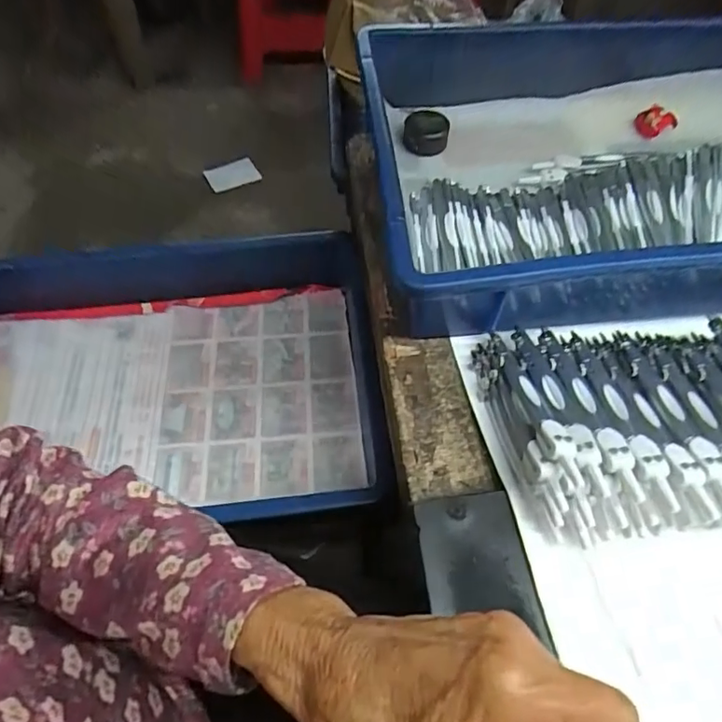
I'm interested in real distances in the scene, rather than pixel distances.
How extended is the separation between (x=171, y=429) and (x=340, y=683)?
39.8 centimetres

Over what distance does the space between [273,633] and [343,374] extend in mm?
372

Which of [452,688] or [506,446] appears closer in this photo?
[452,688]

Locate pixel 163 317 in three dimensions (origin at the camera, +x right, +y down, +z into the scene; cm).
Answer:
(-21.9, -4.8, 60.7)

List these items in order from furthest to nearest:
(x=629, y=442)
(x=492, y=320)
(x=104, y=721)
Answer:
(x=492, y=320)
(x=629, y=442)
(x=104, y=721)

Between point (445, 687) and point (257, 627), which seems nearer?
point (445, 687)

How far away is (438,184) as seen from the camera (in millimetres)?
403

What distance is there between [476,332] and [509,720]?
0.253 m

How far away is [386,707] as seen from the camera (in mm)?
169

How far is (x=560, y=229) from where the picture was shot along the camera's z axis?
15.54 inches

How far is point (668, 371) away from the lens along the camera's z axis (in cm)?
33.1

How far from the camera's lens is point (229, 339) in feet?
1.951

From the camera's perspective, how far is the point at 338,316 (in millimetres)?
601

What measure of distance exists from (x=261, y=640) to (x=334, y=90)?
2.382 ft

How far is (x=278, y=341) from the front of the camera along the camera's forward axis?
0.591 metres

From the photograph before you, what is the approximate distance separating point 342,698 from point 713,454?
22.3cm

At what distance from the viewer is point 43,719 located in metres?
0.207

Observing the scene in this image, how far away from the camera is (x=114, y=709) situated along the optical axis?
24.1cm

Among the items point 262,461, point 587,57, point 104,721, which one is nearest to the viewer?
point 104,721

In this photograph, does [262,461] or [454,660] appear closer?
[454,660]

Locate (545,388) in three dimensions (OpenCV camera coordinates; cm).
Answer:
(10.8, 1.6, 31.9)

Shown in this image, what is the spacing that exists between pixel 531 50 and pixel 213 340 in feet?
1.437

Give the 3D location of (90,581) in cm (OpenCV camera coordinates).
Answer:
(-11.5, 9.4, 23.2)
